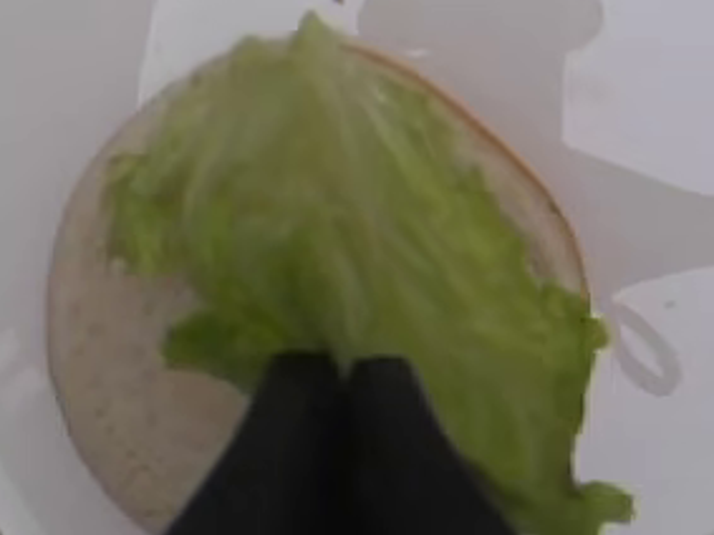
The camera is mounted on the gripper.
From this vantage point, how far off is the light green lettuce at <341, 228>?
5.3 in

Which sits further from the lens, the spot at pixel <485, 364> or the spot at pixel <629, 324>?
the spot at pixel <629, 324>

From where this photo was taken, how far away is the spot at pixel <664, 490>?
8.7 in

